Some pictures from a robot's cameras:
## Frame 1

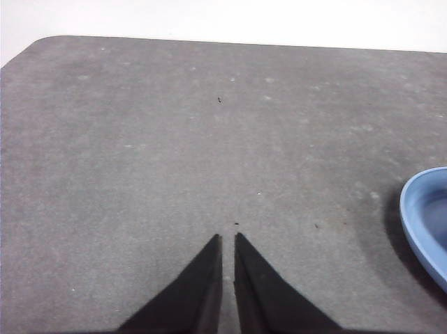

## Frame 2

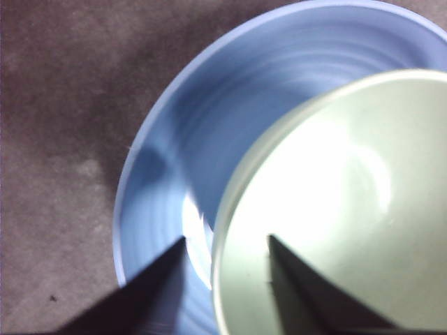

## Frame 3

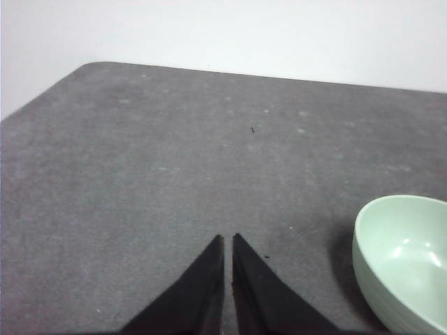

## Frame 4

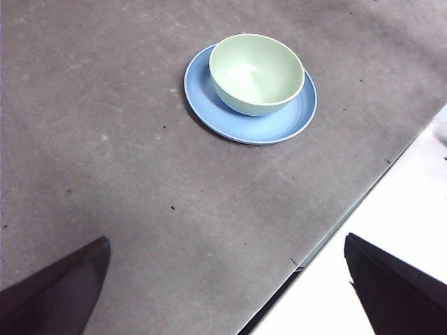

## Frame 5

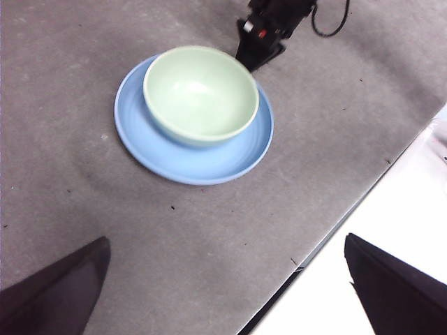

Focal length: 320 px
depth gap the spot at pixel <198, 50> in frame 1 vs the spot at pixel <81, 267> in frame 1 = 41.3 centimetres
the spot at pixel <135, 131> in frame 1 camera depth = 39.2 centimetres
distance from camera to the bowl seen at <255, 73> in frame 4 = 51.2 centimetres
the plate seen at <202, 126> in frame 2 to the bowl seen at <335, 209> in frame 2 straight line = 8.2 centimetres
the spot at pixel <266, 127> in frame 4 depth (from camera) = 46.0 centimetres
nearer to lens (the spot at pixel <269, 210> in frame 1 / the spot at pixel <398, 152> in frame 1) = the spot at pixel <269, 210> in frame 1
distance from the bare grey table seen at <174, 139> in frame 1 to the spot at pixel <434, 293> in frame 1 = 29.4 centimetres
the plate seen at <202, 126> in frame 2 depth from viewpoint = 14.5 centimetres
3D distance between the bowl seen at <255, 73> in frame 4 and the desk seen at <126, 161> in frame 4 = 25.0 centimetres
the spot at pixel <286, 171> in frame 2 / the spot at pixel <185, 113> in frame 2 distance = 5.6 centimetres
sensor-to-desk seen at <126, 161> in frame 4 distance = 40.9 centimetres
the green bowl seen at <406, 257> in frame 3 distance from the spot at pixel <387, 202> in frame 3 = 5.5 centimetres
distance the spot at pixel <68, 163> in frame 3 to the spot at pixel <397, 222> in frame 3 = 34.5 centimetres
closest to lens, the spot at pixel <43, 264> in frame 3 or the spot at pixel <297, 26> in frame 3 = the spot at pixel <43, 264> in frame 3
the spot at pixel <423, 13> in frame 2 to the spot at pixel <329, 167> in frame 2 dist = 9.4 centimetres
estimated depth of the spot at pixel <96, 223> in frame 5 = 36.4 centimetres
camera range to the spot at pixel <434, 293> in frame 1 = 24.1 centimetres
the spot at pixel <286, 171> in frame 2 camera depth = 15.4 centimetres
